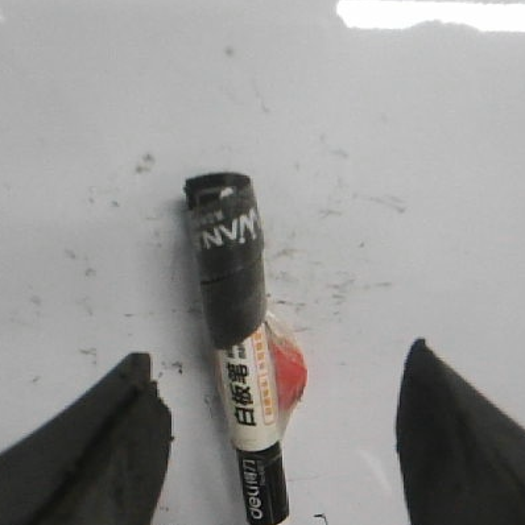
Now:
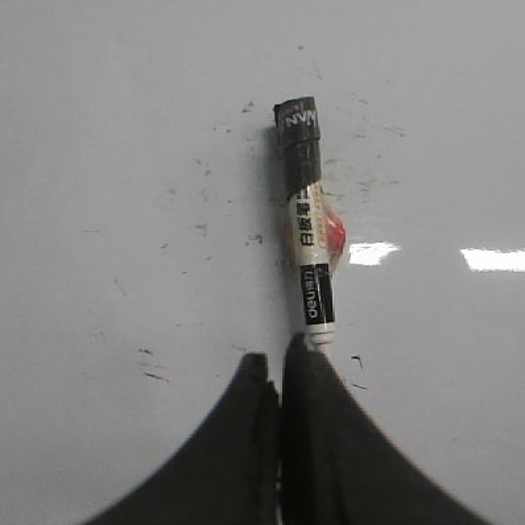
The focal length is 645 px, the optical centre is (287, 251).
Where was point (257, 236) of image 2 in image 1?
[175, 364]
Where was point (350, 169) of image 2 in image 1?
[316, 264]
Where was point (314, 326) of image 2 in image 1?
out of view
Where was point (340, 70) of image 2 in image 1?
[301, 99]
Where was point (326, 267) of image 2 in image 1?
[274, 448]
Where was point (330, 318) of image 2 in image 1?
[281, 516]
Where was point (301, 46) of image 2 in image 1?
[231, 55]
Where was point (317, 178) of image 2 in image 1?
[258, 323]
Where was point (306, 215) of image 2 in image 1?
[243, 383]
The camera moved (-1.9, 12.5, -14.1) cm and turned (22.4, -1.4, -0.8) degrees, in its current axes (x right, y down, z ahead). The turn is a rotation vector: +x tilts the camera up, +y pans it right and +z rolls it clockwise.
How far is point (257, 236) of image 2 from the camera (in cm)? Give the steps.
In image 1: (175, 364)
Lens distortion: small
With the camera's turn undone = (175, 364) rotated by (-22.4, 1.4, 0.8) degrees = (171, 656)
Parallax in y = 656 - 236 = 420 px
Pixels from centre = 656 - 251 = 405 px
Depth = (focal length * move down - pixels from centre * move ahead) / parallax = (645 * 12.5 - 405 * (-14.1)) / 420 = (8062.5 - (-5710.5)) / 420 = 13773 / 420 = 32.8 cm
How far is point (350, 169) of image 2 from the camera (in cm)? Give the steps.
In image 1: (316, 264)
Lens distortion: small
With the camera's turn undone = (316, 264) rotated by (-22.4, 1.4, 0.8) degrees = (333, 533)
Parallax in y = 533 - 169 = 364 px
Pixels from centre = 533 - 251 = 282 px
Depth = (focal length * move down - pixels from centre * move ahead) / parallax = (645 * 12.5 - 282 * (-14.1)) / 364 = (8062.5 - (-3976.2)) / 364 = 12038.7 / 364 = 33.1 cm
